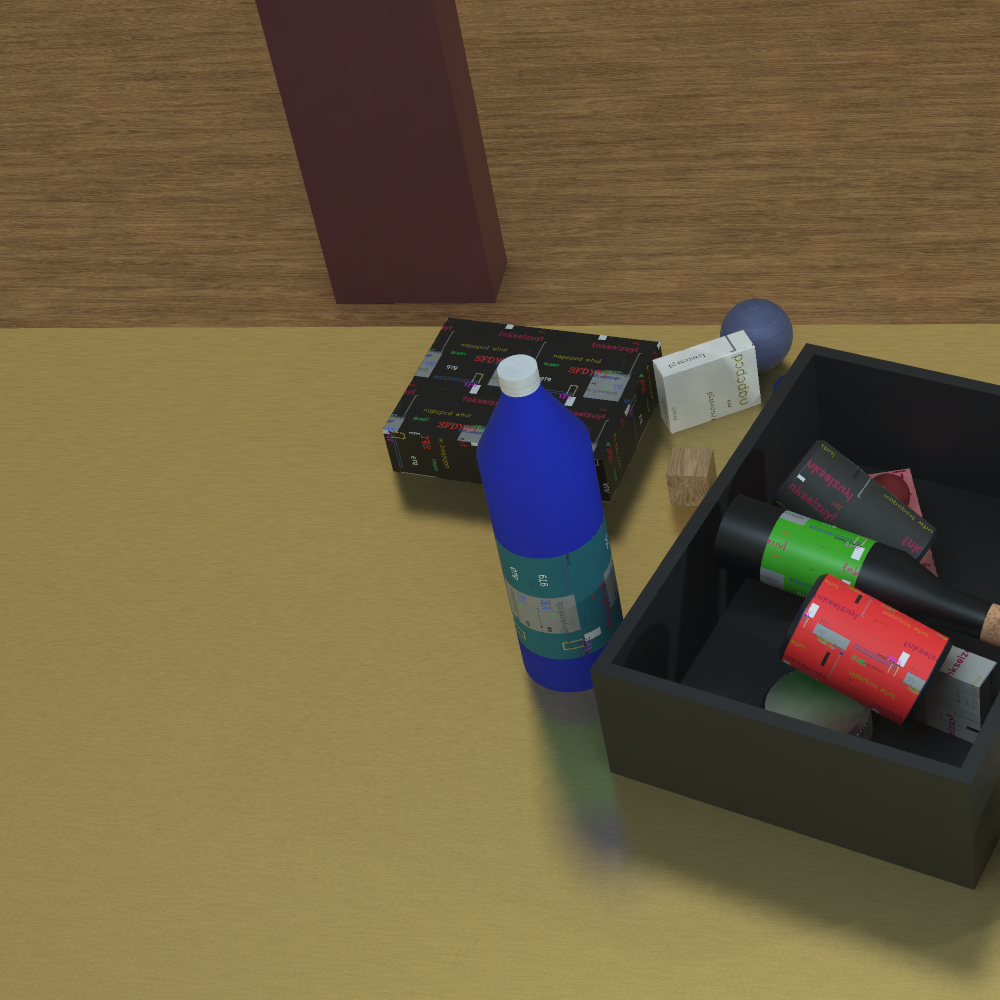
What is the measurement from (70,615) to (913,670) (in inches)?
30.50

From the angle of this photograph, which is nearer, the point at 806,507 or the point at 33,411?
the point at 806,507

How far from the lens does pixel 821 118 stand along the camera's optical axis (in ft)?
12.768

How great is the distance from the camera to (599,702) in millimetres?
1759

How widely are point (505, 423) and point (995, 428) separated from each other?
1.466 ft

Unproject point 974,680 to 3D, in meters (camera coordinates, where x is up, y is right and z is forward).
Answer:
(-0.135, 0.355, 1.730)

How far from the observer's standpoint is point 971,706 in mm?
1746

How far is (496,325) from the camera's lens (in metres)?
2.163

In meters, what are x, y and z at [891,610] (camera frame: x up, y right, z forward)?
(-0.082, 0.289, 1.708)

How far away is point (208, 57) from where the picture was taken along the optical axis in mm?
4356

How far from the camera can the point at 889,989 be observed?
163.1 centimetres

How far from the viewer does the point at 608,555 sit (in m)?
1.823

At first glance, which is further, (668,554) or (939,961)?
(668,554)

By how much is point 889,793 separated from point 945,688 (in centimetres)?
13.2

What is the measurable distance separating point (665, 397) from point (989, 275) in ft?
5.235

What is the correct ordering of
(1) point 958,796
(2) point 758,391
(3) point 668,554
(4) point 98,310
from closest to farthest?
1. (1) point 958,796
2. (3) point 668,554
3. (2) point 758,391
4. (4) point 98,310

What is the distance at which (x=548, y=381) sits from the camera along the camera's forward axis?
2092 mm
